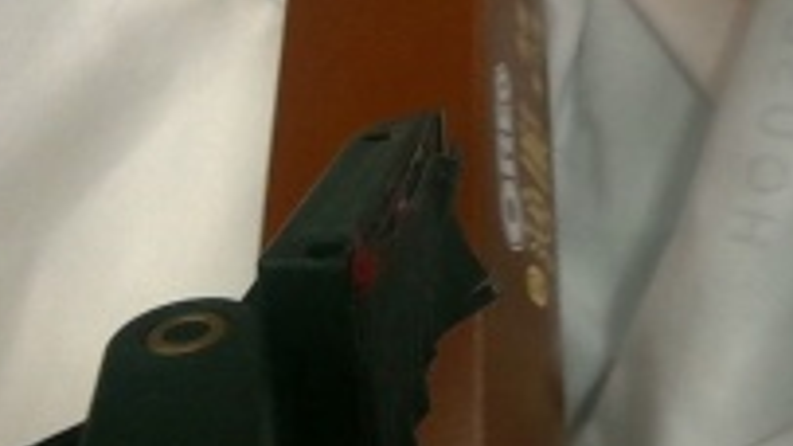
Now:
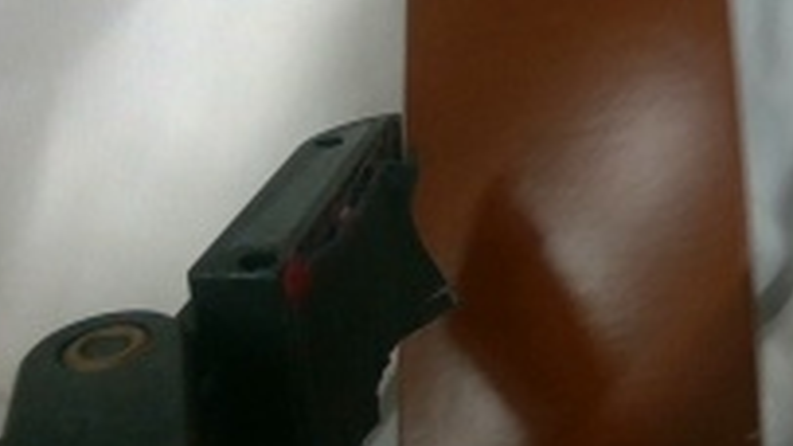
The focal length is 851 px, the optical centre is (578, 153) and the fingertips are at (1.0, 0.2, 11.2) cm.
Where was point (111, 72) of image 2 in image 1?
[80, 233]
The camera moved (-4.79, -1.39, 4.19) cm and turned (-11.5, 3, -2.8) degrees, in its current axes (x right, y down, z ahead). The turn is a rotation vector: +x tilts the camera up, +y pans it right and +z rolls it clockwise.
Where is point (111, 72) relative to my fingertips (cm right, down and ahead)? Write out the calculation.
In image 1: (80, 233)
Lens distortion: small
Without the rotation = (80, 233) rotated by (11.5, -3, 2.8) degrees = (17, 35)
Shift in x = 17 − 111 = -94 px
Pixels from centre = 17 − 578 = -561 px
Depth = (focal length × move right − pixels from centre × move ahead) / shift = (851 × (-4.79) − (-561) × 4.19) / (-94) = (-4076.29 − (-2350.59)) / (-94) = -1725.7 / (-94) = 18.4 cm
Right of the camera = (x − centre x) × depth / focal length = (111 − 578) × 18.4 / 851 = -10.1 cm
Down from the camera = (y − centre y) × depth / focal length = (72 − 153) × 18.4 / 851 = -1.8 cm
Offset = (right, down, depth) − fingertips = (-10.1, -1.8, 18.4) − (1.0, 0.2, 11.2) = (-11.1, -2.0, 7.2) cm
Between the fingers? no
